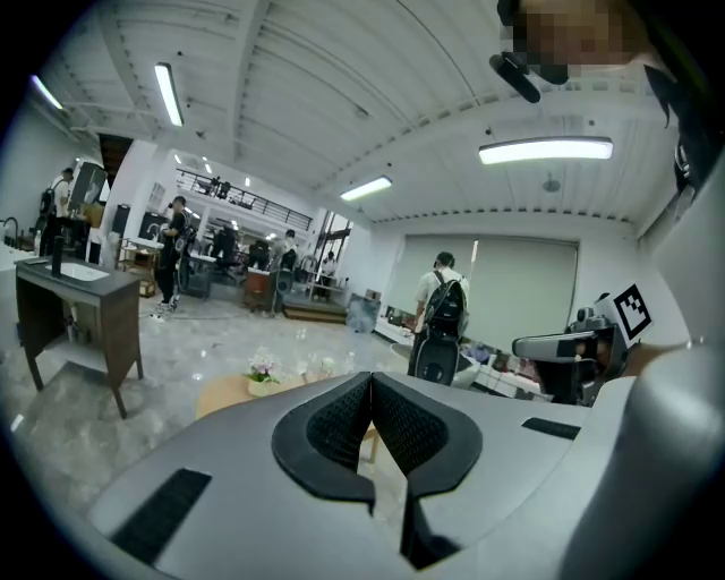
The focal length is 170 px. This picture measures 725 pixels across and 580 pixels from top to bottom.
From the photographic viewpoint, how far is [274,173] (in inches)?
115.79

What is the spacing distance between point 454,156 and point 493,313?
2.402 meters

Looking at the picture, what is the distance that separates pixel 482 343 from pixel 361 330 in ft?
7.913

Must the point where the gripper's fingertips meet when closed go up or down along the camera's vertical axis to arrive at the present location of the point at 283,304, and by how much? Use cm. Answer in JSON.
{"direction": "down", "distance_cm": 26.6}

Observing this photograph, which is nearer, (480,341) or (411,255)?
(480,341)

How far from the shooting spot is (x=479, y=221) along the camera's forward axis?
2613 millimetres

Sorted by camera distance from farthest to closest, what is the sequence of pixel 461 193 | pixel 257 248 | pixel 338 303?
1. pixel 338 303
2. pixel 257 248
3. pixel 461 193

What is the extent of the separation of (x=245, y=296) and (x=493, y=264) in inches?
181.34

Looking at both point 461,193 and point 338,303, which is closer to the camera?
point 461,193

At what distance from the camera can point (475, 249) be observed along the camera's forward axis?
2848mm

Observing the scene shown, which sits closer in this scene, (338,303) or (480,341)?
(480,341)

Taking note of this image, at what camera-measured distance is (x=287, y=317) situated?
10.610 feet

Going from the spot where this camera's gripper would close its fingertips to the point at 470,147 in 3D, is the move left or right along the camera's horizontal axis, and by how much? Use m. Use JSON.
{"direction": "right", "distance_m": 1.147}

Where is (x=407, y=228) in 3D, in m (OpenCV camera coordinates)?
(0.926, -1.420, 3.814)

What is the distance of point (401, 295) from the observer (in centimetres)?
383.1

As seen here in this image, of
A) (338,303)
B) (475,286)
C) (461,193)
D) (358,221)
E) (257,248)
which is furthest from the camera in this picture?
(338,303)

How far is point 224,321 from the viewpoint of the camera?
6.853ft

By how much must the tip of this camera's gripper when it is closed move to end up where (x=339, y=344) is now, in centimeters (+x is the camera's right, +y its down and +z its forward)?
(-47.2, 87.0, 262.5)

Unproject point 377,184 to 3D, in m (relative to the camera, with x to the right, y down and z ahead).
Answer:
(0.149, -1.513, 2.240)

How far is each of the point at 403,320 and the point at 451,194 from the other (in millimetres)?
2612

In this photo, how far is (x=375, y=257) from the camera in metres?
4.453

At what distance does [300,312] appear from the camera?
352.6 cm

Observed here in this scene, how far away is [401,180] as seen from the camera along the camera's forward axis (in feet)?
8.211

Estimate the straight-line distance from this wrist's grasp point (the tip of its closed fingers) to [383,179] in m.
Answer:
2.519

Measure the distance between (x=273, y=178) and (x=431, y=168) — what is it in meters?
3.067

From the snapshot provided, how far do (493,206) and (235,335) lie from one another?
4252 mm

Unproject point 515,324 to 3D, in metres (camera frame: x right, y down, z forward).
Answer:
(2.328, 0.557, 2.170)
